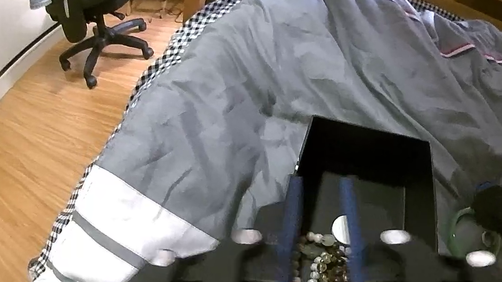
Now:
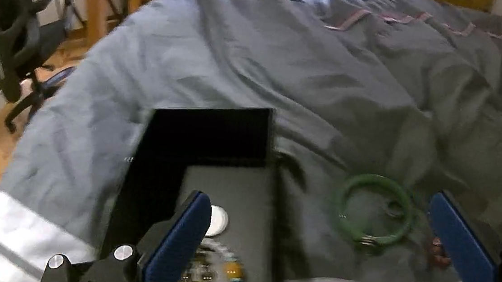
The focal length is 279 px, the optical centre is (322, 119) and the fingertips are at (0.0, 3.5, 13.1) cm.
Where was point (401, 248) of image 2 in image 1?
[492, 270]
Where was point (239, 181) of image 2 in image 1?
[371, 195]
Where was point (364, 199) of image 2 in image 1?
[468, 227]
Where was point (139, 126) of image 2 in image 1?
[270, 119]
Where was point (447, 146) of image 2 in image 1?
out of view
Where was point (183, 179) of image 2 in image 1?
[320, 183]
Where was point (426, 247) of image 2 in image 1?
out of view
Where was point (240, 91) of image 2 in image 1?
[374, 106]
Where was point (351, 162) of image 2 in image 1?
[465, 195]
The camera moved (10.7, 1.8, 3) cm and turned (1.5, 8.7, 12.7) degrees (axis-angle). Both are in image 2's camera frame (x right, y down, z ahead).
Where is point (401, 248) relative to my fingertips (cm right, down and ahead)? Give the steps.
Same point in image 1: (492, 270)
Lens distortion: too large to triangulate
Depth ≈ 22.1 cm
Right of the camera ≈ 7.0 cm
Down from the camera ≈ 11.4 cm
From the fingertips = (right, down, depth) - fingertips = (7.0, 11.4, 22.1) - (0.0, 3.5, 13.1) = (7.0, 7.9, 9.0) cm
Between the fingers? no
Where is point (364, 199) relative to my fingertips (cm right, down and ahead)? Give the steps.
Same point in image 1: (468, 227)
Lens distortion: too large to triangulate
Depth ≈ 25.8 cm
Right of the camera ≈ 4.0 cm
Down from the camera ≈ 7.6 cm
From the fingertips = (right, down, depth) - fingertips = (4.0, 7.6, 25.8) - (0.0, 3.5, 13.1) = (4.0, 4.1, 12.7) cm
Between the fingers? no
